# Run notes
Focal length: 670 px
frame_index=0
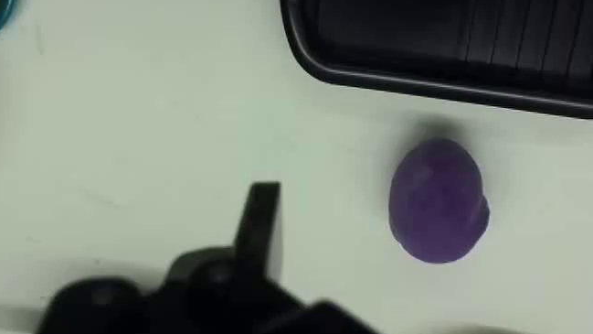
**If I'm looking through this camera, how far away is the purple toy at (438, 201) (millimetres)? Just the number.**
445

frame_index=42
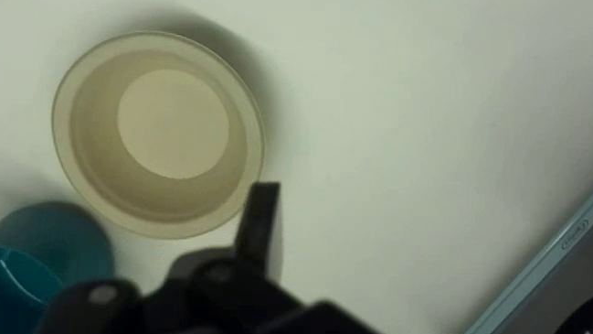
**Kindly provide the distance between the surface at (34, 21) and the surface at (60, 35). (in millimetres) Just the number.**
21

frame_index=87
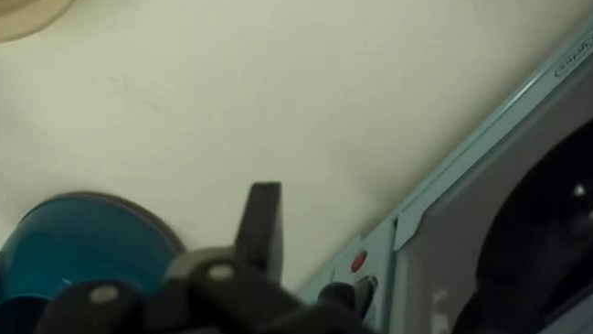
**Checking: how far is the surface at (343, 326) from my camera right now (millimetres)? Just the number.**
96

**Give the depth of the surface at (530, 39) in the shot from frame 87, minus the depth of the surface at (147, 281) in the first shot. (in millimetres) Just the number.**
-242

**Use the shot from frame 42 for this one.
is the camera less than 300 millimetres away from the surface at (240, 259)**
yes

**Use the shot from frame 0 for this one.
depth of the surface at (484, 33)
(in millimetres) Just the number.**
451

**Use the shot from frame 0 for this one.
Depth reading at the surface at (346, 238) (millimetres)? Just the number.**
530

